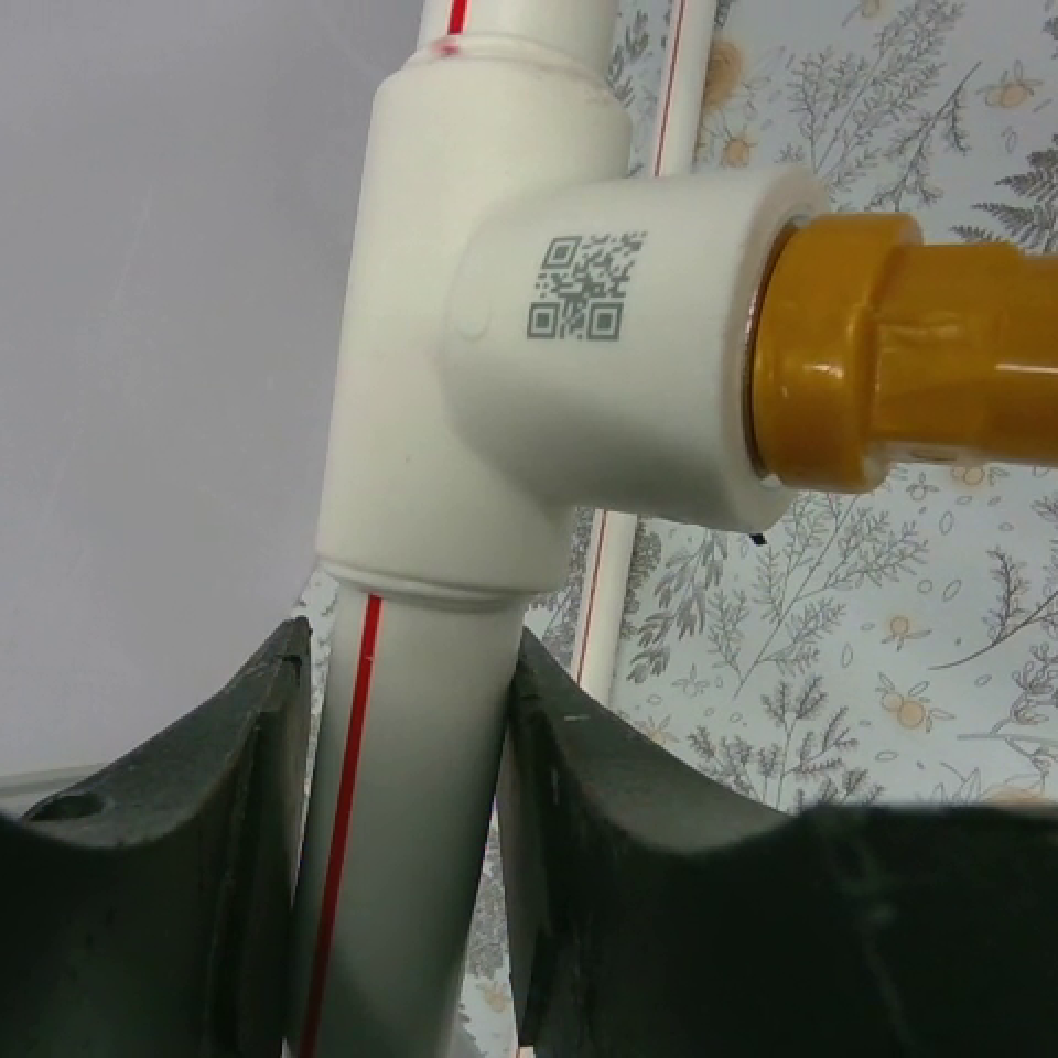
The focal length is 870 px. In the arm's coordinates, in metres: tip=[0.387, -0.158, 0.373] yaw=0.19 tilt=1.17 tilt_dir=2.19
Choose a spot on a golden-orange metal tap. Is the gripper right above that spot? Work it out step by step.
Golden-orange metal tap: at (957, 364)
Going straight down, the gripper lands at: (947, 642)
Error right in the image: about 0.090 m
Error up in the image: about 0.023 m
Image right, in the arm's axes = (cos(yaw), sin(yaw)) = (cos(0.19), sin(0.19)) = (0.982, 0.189)
Image up, in the arm's axes = (-sin(yaw), cos(yaw)) = (-0.189, 0.982)
Move = error right * image right + error up * image up = 0.090 * (0.982, 0.189) + 0.023 * (-0.189, 0.982) = (0.084, 0.040) m
Goal = tip + move = (0.387, -0.158) + (0.084, 0.040) = (0.471, -0.118) m
Distance to move = sqrt(0.084^2 + 0.040^2) = 0.093 m
Lined up (within 0.02 m)? 0.093 >= 0.02, so no
